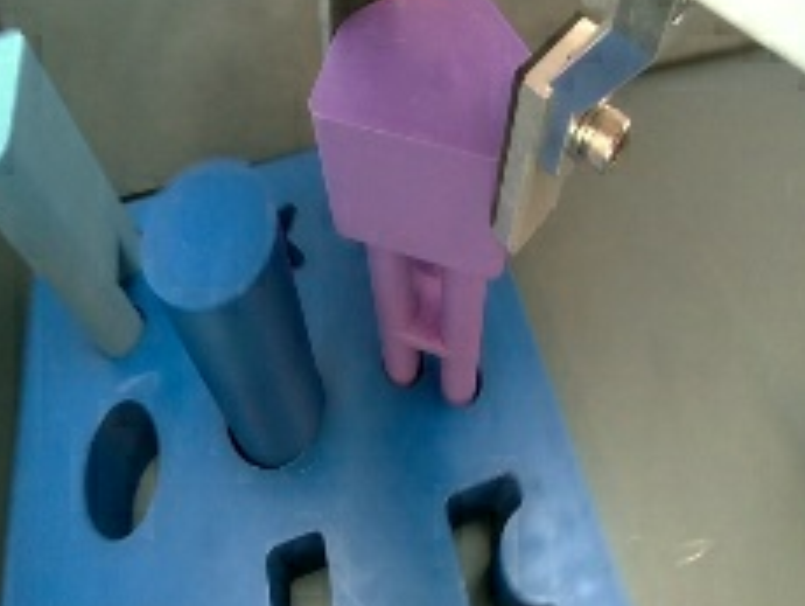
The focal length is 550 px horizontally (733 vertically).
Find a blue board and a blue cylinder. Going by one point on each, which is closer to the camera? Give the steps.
Blue board: at (201, 583), depth: about 20.8 cm
Blue cylinder: at (215, 250), depth: about 15.8 cm
Depths: 15.8 < 20.8
Closer: blue cylinder
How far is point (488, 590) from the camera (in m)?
0.24
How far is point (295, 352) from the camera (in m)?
0.19
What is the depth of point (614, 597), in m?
0.20
